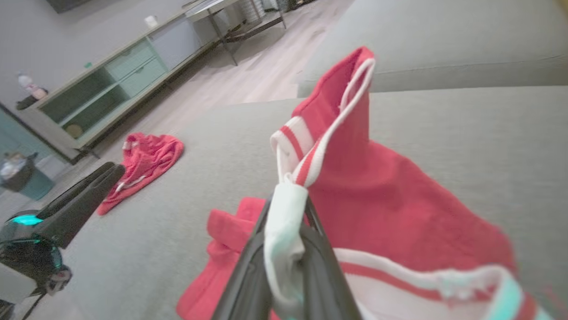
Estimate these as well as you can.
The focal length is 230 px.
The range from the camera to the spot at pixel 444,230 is 16.9 centimetres.
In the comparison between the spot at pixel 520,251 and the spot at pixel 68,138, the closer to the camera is the spot at pixel 520,251.
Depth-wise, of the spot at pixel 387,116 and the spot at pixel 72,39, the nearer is the spot at pixel 387,116.
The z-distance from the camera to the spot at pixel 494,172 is 20.0 centimetres.
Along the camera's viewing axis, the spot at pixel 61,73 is 170.2 centimetres out.
